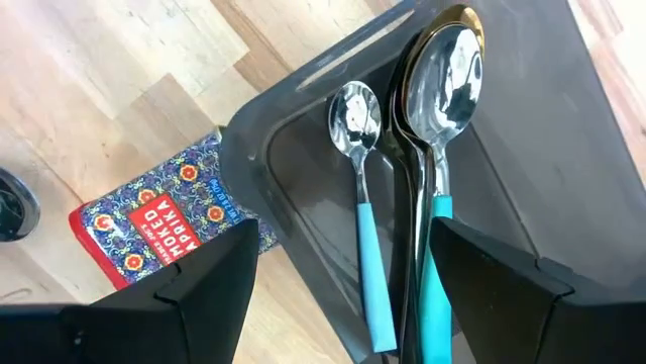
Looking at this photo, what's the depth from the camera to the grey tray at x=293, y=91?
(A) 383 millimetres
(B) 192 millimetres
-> B
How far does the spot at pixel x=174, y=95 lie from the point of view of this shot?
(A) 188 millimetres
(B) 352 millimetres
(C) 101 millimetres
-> A
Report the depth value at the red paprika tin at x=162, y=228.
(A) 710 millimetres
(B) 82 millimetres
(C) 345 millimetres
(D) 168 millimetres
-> D
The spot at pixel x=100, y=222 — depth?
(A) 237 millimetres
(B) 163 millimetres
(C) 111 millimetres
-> B
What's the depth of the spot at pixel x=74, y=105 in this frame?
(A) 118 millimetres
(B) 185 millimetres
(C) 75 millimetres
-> B
